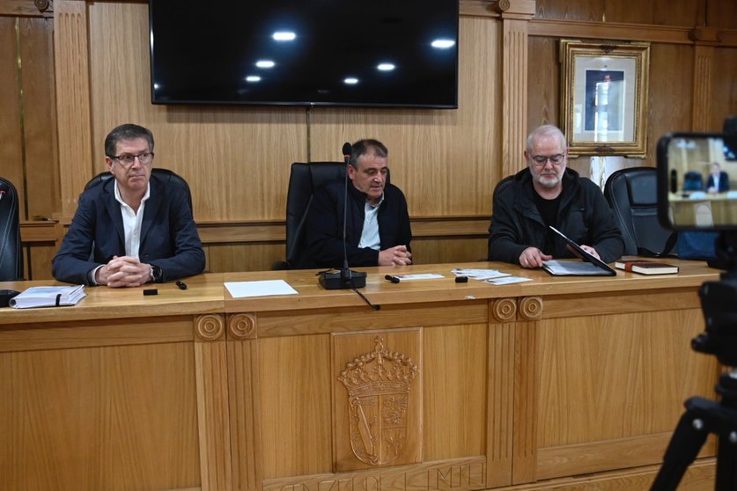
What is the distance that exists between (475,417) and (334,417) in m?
0.44

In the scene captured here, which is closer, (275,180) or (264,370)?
(264,370)

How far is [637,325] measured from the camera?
1976 mm

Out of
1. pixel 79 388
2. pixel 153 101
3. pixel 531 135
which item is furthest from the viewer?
pixel 153 101

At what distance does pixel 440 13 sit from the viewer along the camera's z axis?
10.9 feet

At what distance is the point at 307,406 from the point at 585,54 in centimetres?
301

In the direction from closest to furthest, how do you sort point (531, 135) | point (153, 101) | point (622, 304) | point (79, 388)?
point (79, 388), point (622, 304), point (531, 135), point (153, 101)

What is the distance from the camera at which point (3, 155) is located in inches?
124

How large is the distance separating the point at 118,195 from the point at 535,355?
156 cm

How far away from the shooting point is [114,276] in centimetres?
193

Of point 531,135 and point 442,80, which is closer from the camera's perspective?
point 531,135

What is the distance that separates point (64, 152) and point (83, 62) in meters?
0.44

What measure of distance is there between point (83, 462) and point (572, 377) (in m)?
1.43

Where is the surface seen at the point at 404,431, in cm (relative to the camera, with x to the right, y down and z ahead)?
(10, 54, 179)

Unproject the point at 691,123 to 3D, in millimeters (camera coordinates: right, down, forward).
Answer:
(2127, -803, 4078)

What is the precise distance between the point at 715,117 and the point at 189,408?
3969mm

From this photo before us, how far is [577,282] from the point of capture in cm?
192

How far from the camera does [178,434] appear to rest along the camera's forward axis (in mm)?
1686

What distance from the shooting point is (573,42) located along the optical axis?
148 inches

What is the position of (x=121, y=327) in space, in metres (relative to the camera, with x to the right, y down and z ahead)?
(-0.65, 0.22, 1.65)

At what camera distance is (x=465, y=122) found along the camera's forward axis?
3477 mm

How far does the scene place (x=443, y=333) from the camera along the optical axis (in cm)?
183
